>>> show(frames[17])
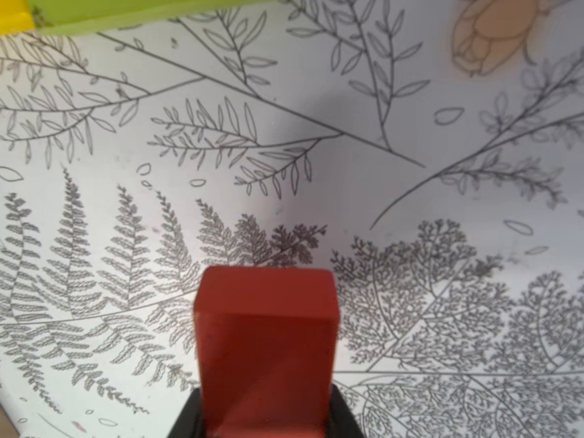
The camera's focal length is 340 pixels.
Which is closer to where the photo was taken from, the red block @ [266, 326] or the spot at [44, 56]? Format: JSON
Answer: {"estimate": "red block @ [266, 326]"}
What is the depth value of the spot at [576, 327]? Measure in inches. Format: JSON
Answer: {"estimate_in": 4.8}
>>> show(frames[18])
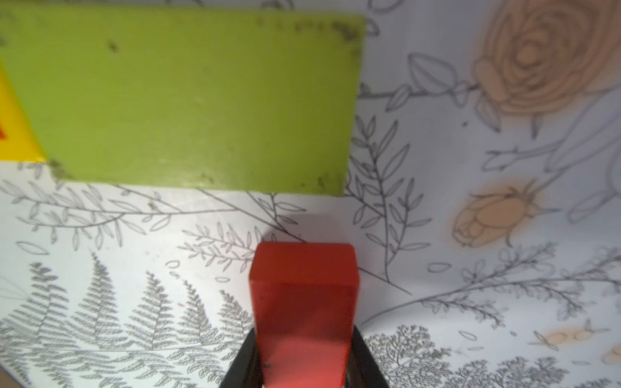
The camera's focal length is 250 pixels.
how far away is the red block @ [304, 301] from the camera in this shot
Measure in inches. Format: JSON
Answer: {"estimate_in": 2.7}
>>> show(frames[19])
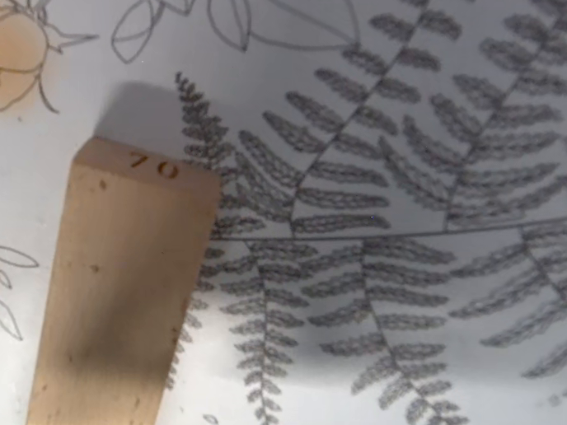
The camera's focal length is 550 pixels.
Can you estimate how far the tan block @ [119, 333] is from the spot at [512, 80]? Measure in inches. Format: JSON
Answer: {"estimate_in": 3.0}
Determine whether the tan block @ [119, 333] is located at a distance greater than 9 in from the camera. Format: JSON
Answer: {"estimate": false}
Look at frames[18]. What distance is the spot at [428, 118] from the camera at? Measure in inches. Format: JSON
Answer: {"estimate_in": 2.5}
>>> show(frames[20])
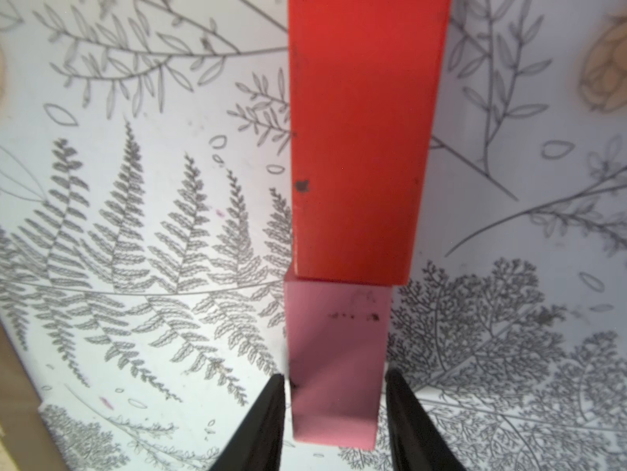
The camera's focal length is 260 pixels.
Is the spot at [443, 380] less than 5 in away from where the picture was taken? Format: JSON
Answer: {"estimate": true}
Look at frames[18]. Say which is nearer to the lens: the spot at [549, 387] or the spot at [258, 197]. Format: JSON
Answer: {"estimate": "spot at [258, 197]"}
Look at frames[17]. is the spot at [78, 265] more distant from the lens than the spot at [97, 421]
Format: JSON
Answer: {"estimate": false}
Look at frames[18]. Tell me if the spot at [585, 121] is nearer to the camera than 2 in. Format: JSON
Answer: {"estimate": false}
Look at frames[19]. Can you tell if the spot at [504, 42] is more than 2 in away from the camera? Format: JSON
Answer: {"estimate": true}
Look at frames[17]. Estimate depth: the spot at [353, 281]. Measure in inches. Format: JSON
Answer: {"estimate_in": 4.6}
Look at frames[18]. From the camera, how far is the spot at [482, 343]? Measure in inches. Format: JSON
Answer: {"estimate_in": 4.1}
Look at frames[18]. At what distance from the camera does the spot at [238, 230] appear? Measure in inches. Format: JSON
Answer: {"estimate_in": 3.1}
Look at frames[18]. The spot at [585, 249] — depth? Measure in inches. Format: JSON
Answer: {"estimate_in": 3.2}
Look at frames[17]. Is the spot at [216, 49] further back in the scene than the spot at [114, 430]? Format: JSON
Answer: {"estimate": false}
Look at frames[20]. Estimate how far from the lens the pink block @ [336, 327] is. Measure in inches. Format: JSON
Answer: {"estimate_in": 2.9}
